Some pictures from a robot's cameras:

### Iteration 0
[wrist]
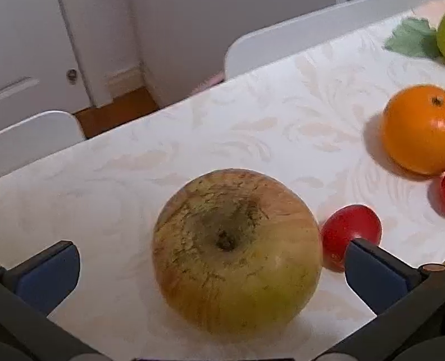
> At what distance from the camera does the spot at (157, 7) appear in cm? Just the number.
93.2
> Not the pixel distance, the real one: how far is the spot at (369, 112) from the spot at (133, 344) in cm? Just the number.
21.2
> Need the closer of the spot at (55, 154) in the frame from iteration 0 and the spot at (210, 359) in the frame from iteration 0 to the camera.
spot at (210, 359) in the frame from iteration 0

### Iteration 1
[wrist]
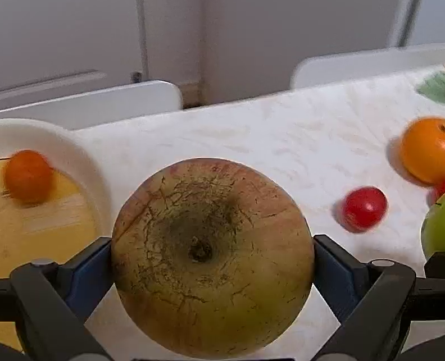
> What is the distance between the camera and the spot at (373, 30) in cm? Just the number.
50.2

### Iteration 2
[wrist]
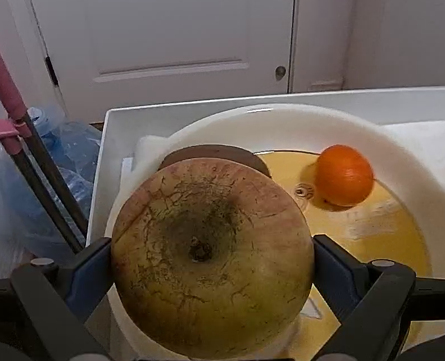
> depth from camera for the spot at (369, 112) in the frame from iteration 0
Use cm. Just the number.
27.8
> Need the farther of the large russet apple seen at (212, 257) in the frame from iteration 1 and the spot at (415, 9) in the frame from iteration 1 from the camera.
spot at (415, 9) in the frame from iteration 1
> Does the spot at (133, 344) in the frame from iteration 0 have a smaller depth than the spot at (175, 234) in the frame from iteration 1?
no
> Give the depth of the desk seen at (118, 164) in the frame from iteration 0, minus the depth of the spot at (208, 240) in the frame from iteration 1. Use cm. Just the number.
12.9
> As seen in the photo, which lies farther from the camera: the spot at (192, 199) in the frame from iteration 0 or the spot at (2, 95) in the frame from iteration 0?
spot at (2, 95) in the frame from iteration 0
